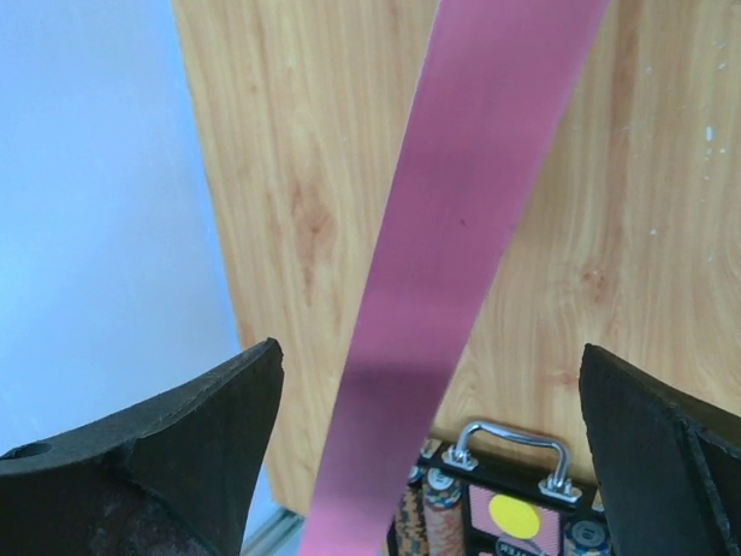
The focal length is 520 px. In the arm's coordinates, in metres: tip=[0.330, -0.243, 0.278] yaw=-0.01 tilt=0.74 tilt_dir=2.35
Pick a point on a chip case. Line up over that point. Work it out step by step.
Chip case: pixel (510, 518)
Spot straight below the gripper: (640, 197)
Error right in the image ≈ -0.063 m
Error up in the image ≈ -0.304 m
Image right, in the arm's axes = (cos(yaw), sin(yaw)) = (cos(-0.01), sin(-0.01)) = (1.000, -0.010)
Image up, in the arm's axes = (-sin(yaw), cos(yaw)) = (0.010, 1.000)
Move = error right × image right + error up × image up = -0.063 × (1.000, -0.010) + (-0.304) × (0.010, 1.000) = (-0.066, -0.303) m
New position = tip + move = (0.330, -0.243) + (-0.066, -0.303) = (0.264, -0.546) m
Distance to move = √((-0.066)² + (-0.303)²) = 0.310 m
Lined up already (within 0.02 m)? 0.310 ≥ 0.02, so no
